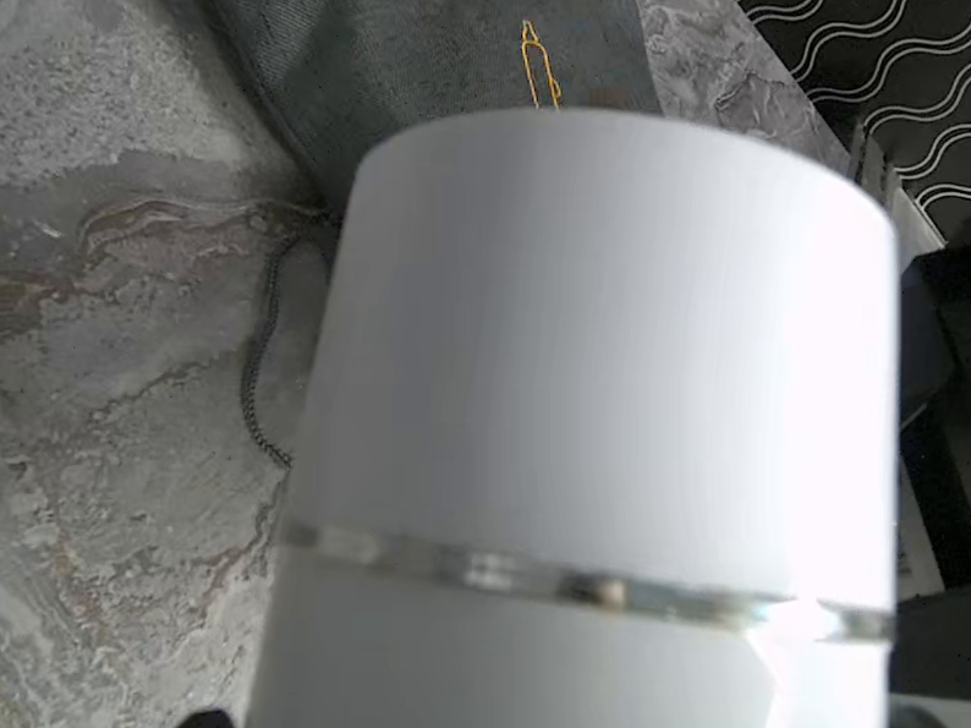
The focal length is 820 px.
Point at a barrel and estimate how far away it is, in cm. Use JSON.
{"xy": [597, 488], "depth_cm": 6.7}
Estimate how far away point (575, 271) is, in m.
0.071
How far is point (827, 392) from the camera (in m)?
0.077
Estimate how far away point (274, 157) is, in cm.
30.3
